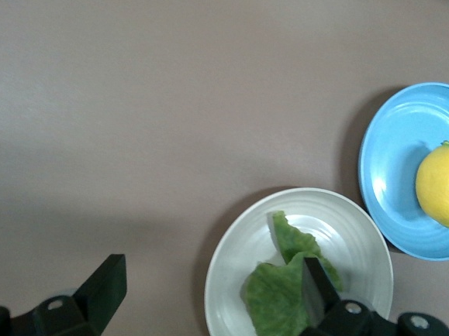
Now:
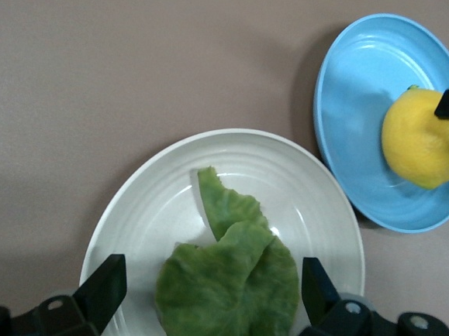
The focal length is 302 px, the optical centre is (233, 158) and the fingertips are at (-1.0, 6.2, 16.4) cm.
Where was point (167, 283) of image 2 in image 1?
[252, 288]
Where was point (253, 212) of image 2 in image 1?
[311, 244]
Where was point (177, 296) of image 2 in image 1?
[258, 296]
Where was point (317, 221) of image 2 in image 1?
[358, 247]
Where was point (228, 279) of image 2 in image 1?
[292, 288]
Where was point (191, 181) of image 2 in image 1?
[268, 220]
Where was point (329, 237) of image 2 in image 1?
[367, 260]
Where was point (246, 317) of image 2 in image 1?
[304, 313]
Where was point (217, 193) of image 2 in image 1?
[286, 230]
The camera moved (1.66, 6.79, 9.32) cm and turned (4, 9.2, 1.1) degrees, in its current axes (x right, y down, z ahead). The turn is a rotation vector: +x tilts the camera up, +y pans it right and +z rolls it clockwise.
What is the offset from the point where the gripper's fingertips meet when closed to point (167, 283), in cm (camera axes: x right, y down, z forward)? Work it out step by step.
Match in image 1: (252, 288)
Lens distortion: small
Corrected for the turn = (252, 288) rotated by (-4, -9.2, -1.1) degrees = (206, 314)
Parallax in x = 206 - 167 = 39 px
Pixels from centre = 206 - 233 = -27 px
Depth = (focal length * move right - pixels from centre * move ahead) / parallax = (302 * 1.66 - (-27) * 9.32) / 39 = (501.32 - (-251.64)) / 39 = 752.96 / 39 = 19.3 cm
Right of the camera = (x - centre x) * depth / focal length = (167 - 233) * 19.3 / 302 = -4.2 cm
Down from the camera = (y - centre y) * depth / focal length = (283 - 158) * 19.3 / 302 = 8.0 cm
From the fingertips = (right, down, depth) - fingertips = (-4.2, 8.0, 19.3) - (-1.0, 6.2, 16.4) = (-3.2, 1.8, 2.9) cm
Between the fingers? no
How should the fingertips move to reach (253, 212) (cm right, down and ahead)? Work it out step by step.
Match in image 1: (311, 244)
Lens distortion: small
Corrected for the turn = (311, 244) rotated by (-4, -9.2, -1.1) degrees = (264, 263)
Parallax in y = 263 - 212 = 51 px
Pixels from centre = 263 - 158 = 105 px
Depth = (focal length * move down - pixels from centre * move ahead) / parallax = (302 * 6.79 - 105 * 9.32) / 51 = (2050.58 - 978.6) / 51 = 1071.98 / 51 = 21.0 cm
Right of the camera = (x - centre x) * depth / focal length = (253 - 233) * 21.0 / 302 = 1.4 cm
Down from the camera = (y - centre y) * depth / focal length = (212 - 158) * 21.0 / 302 = 3.8 cm
From the fingertips = (right, down, depth) - fingertips = (1.4, 3.8, 21.0) - (-1.0, 6.2, 16.4) = (2.4, -2.4, 4.6) cm
Between the fingers? no
